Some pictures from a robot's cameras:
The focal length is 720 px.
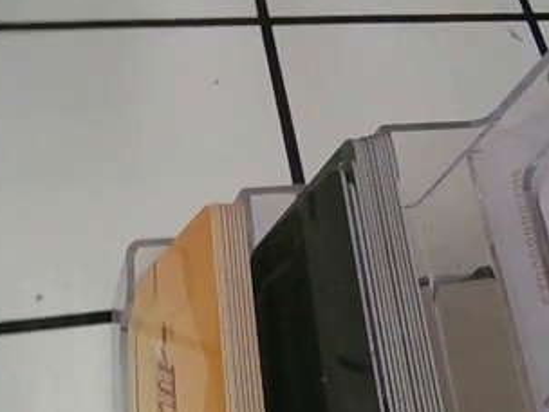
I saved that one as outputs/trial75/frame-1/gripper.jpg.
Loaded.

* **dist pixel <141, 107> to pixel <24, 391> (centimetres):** 9.1
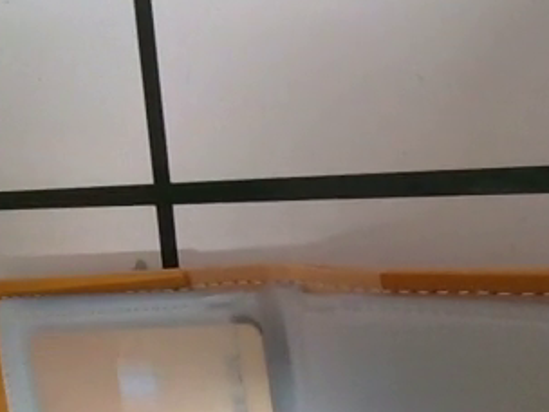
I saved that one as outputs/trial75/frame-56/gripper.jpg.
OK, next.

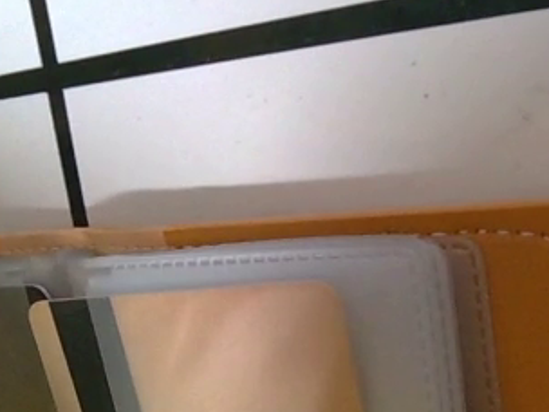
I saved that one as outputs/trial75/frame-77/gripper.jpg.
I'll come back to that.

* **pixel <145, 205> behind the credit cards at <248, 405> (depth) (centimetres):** 2.2
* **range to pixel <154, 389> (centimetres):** 9.8
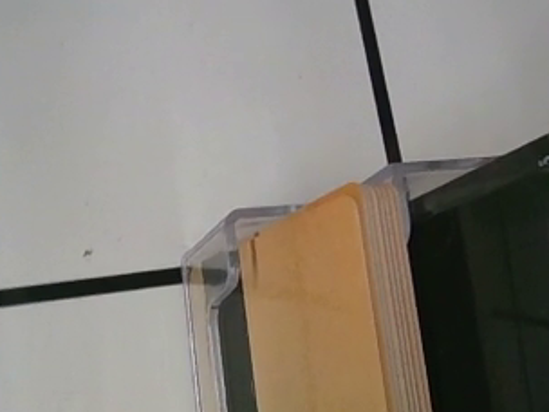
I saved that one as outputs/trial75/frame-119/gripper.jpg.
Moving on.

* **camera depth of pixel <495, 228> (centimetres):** 10.3
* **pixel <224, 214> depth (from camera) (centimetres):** 16.4
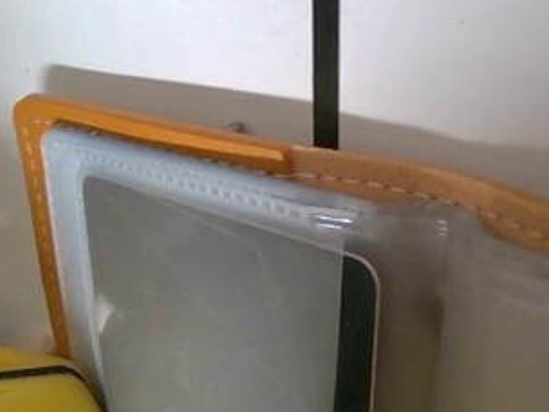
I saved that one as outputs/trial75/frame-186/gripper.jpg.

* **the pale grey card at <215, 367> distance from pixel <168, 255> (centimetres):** 1.7
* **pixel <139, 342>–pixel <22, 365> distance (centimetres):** 3.0
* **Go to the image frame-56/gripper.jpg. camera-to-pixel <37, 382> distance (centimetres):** 14.3
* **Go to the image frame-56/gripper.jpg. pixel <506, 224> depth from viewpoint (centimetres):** 10.5
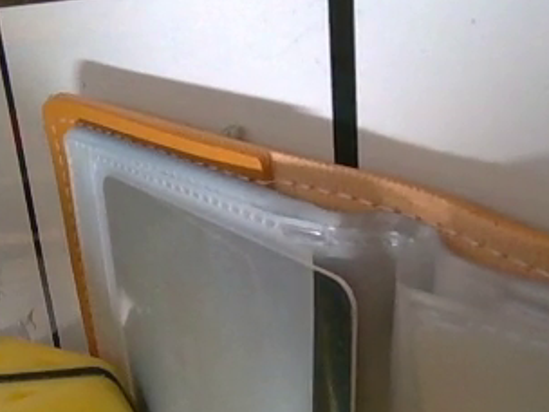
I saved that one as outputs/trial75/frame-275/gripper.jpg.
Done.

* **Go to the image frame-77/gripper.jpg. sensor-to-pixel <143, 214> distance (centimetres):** 11.3
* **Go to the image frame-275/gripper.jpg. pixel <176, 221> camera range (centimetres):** 9.8
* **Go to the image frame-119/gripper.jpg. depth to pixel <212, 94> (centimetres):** 17.3
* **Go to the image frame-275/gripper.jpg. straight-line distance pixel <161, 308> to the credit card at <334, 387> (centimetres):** 3.7
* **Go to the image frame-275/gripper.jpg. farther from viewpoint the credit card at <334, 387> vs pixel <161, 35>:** pixel <161, 35>
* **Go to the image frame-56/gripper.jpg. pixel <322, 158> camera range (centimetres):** 11.8
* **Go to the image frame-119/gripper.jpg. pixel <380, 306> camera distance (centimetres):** 10.6
